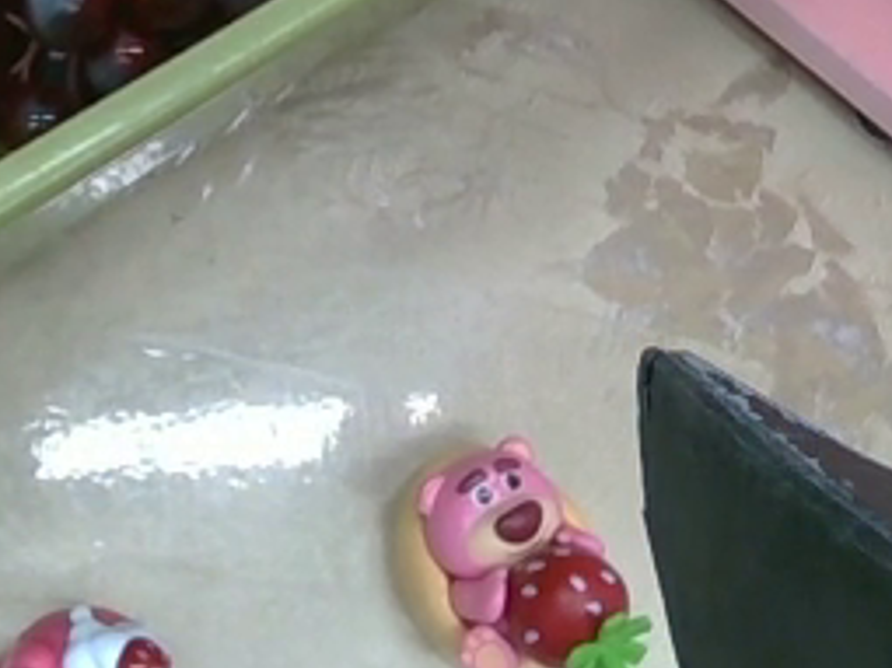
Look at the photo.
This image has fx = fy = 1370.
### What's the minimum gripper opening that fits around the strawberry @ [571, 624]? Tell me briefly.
It measures about 37mm.

